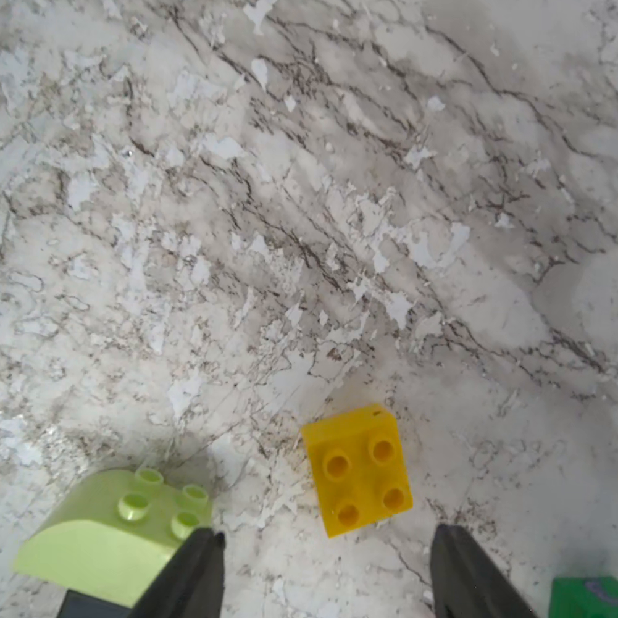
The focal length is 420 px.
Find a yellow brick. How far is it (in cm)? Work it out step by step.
Position in the image: (353, 443)
Opposite edges: (314, 480), (403, 458)
Span in pixels = sqrt((403 - 314)**2 + (480 - 458)**2) = 92 px
Real span ~ 3.1 cm
Distance from the camera = focal length * real span / span in pixels = 420 * 3.1 / 92 = 14.2 cm
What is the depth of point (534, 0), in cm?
16.2
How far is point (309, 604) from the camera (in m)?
0.16
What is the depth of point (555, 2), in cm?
16.3
